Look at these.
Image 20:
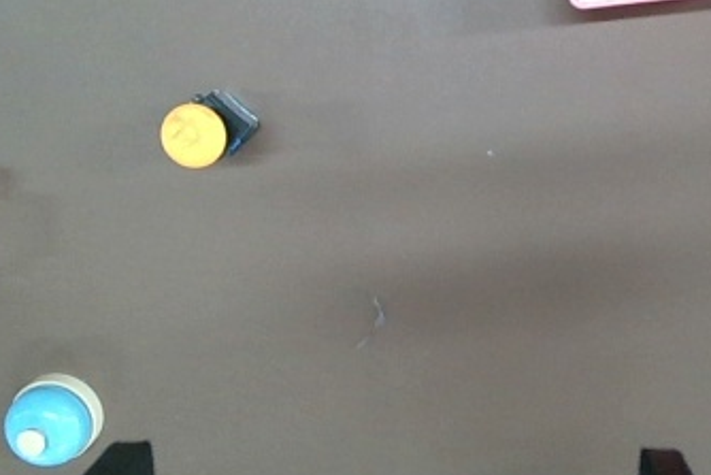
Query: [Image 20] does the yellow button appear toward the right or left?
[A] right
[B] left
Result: B
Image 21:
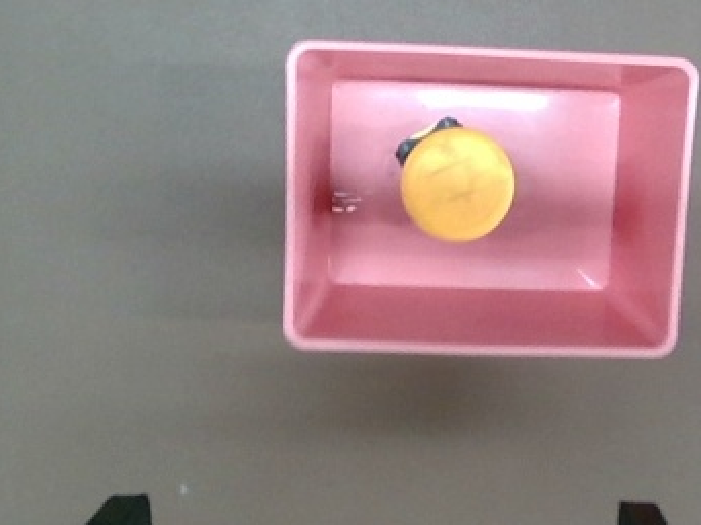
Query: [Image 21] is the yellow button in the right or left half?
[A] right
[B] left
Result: A
